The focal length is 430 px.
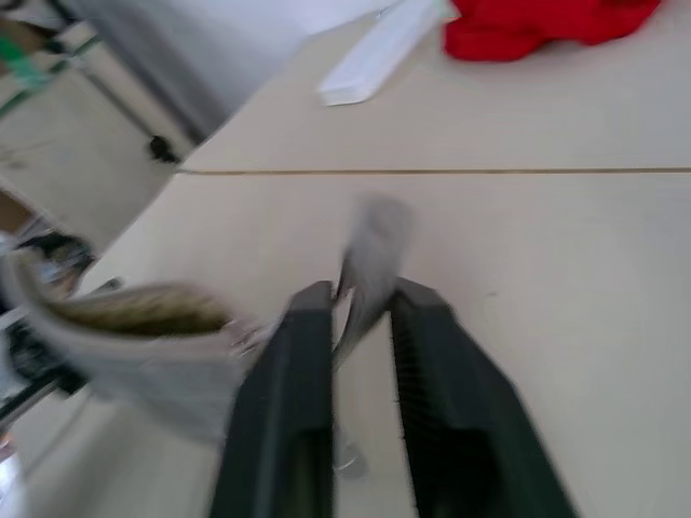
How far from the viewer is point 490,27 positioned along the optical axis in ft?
1.25

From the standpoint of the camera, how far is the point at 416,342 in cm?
7.1

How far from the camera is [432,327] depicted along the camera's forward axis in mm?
73

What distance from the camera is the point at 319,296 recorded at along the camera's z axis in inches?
3.24

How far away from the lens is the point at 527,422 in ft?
0.21

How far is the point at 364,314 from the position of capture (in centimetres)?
8.8

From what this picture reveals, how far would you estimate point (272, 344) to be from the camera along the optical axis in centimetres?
7.0

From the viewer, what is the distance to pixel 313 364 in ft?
0.21
